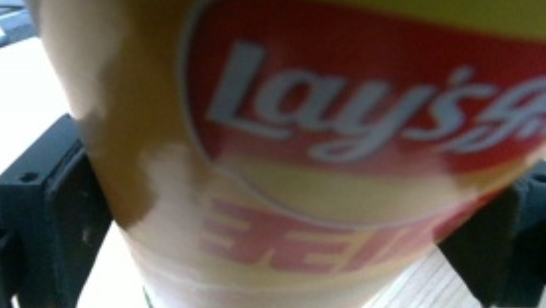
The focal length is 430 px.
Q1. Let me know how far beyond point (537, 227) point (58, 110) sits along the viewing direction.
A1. 10.9 in

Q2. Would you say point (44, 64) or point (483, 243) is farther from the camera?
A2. Point (44, 64)

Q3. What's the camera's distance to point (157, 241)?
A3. 2.9 in

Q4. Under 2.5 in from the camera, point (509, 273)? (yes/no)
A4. No

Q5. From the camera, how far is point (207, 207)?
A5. 2.3 in

